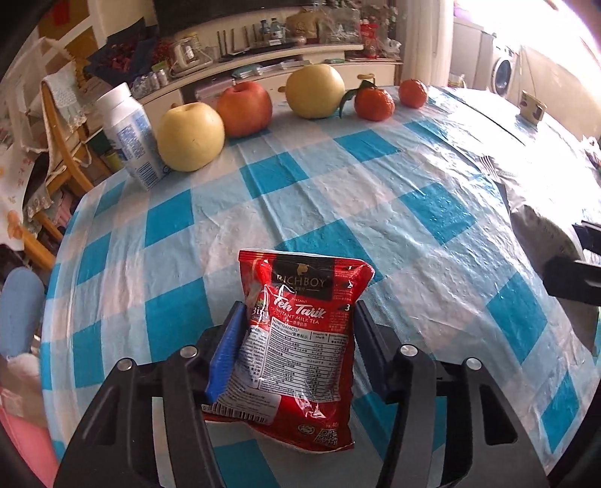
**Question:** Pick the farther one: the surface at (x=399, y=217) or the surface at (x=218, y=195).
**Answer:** The farther one is the surface at (x=218, y=195).

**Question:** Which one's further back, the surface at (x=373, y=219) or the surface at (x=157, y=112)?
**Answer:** Looks like the surface at (x=157, y=112).

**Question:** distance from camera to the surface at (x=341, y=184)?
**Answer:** The camera is 7.7 inches from the surface at (x=341, y=184).

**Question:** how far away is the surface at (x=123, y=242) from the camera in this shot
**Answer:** Maybe 7.3 inches.

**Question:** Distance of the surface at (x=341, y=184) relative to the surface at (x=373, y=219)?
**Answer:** Roughly 1.8 inches.

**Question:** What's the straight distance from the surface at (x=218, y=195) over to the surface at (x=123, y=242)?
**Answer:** My estimate is 4.5 inches.

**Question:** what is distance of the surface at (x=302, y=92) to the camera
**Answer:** I'd say 9.6 inches.

